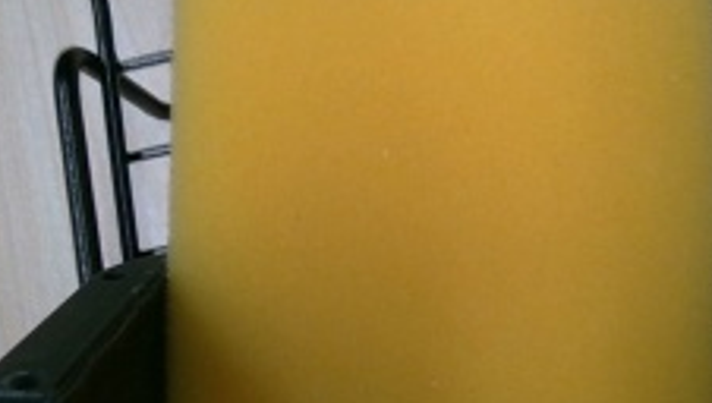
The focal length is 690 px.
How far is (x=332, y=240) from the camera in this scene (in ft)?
0.261

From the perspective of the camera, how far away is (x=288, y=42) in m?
0.080

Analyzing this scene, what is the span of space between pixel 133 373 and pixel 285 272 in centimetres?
2.1

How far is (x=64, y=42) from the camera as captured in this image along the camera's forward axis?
16.9cm

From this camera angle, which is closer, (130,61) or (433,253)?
(433,253)

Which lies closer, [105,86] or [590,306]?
[590,306]

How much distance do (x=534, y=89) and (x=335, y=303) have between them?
0.107 ft

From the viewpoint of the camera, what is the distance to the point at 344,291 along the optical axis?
0.260 ft

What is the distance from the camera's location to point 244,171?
0.081 m

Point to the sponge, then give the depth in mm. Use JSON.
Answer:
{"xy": [452, 228], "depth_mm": 78}

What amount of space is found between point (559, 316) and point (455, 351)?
0.012m

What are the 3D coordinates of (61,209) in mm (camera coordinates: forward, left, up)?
(164, 70, -2)

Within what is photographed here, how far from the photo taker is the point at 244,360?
0.080 m

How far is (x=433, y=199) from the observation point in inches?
3.06

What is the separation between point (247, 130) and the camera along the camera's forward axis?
0.081m

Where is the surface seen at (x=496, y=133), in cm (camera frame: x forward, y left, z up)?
(7.6, -1.5, 0.7)

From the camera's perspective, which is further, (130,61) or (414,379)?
(130,61)
